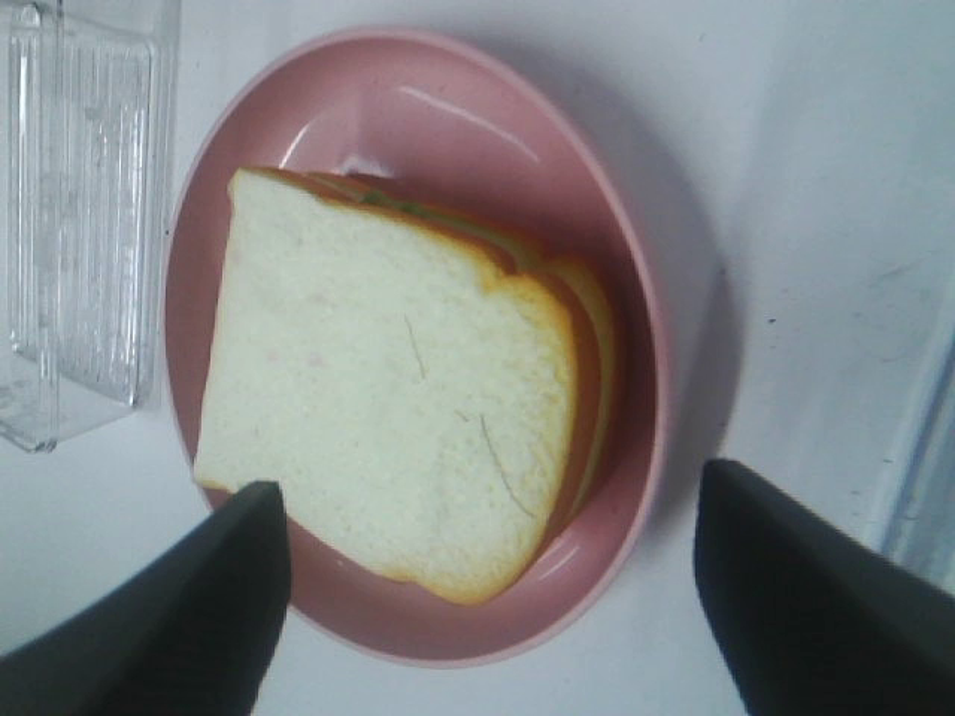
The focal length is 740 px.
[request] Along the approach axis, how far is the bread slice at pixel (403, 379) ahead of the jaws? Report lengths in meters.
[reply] 0.087
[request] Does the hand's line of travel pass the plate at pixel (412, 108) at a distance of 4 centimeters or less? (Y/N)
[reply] N
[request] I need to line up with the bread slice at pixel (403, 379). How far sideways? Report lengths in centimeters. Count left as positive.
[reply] 1.9
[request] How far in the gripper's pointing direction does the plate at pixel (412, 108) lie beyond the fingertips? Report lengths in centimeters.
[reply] 15.5
